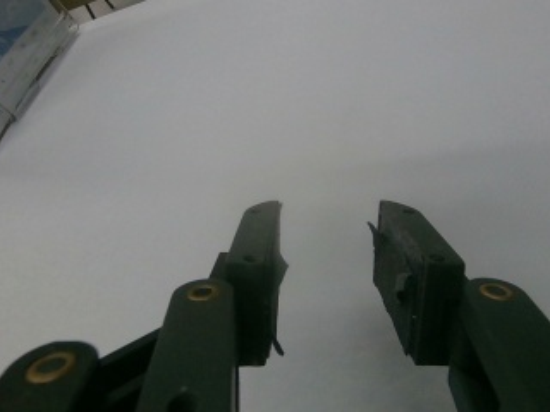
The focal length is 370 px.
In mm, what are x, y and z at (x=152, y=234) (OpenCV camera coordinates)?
(-61, 14, 190)

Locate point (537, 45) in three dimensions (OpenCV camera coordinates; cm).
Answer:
(11.9, -7.3, 16.3)

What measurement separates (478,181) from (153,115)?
20.1 centimetres

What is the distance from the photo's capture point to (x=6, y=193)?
26.9cm

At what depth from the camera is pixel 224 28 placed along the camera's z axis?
0.940 feet

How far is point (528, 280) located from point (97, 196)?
0.714 feet

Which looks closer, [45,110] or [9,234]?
[9,234]

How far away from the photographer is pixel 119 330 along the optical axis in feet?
0.54

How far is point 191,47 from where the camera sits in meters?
0.29

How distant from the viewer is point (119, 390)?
0.07 m

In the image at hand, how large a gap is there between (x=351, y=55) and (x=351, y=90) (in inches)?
1.15

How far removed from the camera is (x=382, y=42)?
0.21 metres

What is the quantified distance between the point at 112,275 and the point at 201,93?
127mm

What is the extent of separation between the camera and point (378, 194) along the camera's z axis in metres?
0.15

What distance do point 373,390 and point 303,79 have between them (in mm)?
165

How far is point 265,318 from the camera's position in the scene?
7.8 cm

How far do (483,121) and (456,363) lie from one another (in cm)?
11.9

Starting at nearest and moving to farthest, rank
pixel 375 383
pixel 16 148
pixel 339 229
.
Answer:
pixel 375 383, pixel 339 229, pixel 16 148

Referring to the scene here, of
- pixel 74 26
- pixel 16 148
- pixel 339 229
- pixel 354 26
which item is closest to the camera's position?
pixel 339 229

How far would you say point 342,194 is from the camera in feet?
0.52

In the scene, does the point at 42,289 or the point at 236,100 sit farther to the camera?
the point at 236,100

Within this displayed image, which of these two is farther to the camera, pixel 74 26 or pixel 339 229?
pixel 74 26

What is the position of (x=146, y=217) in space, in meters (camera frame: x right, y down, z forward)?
(-0.066, 0.006, 0.198)
